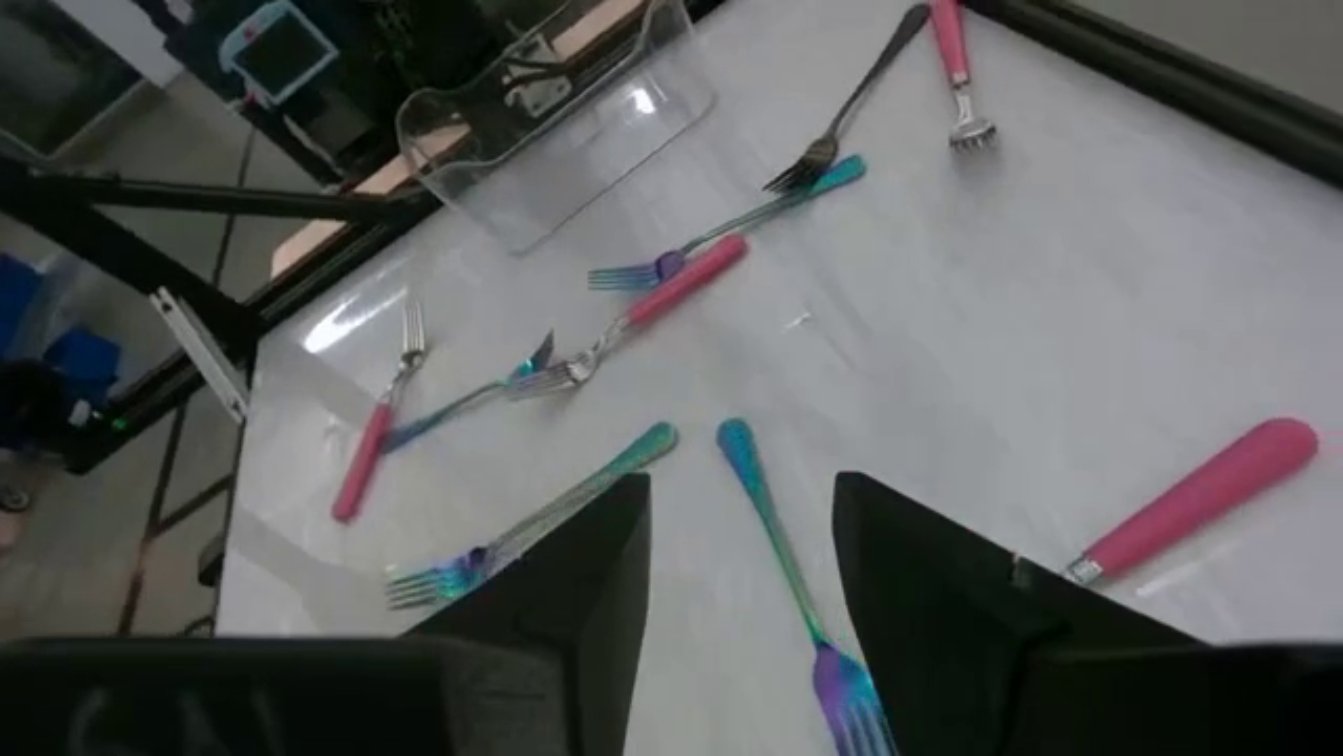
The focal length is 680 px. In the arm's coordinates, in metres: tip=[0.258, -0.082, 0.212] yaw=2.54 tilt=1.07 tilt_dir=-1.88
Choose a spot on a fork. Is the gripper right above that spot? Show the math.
Fork: pixel (842, 681)
Spot straight below the gripper: (963, 727)
Offset right in the image ≈ -0.043 m
Offset up in the image ≈ 0.020 m
Image right, in the arm's axes = (cos(yaw), sin(yaw)) = (cos(2.54), sin(2.54)) = (-0.824, 0.566)
Image up, in the arm's axes = (-sin(yaw), cos(yaw)) = (-0.566, -0.824)
Move = offset right × image right + offset up × image up = -0.043 × (-0.824, 0.566) + 0.020 × (-0.566, -0.824) = (0.024, -0.041) m
Target = tip + move = (0.258, -0.082) + (0.024, -0.041) = (0.282, -0.123) m
Distance to move = √(0.024² + (-0.041)²) = 0.048 m
Lined up (within 0.02 m)? 0.048 ≥ 0.02, so no
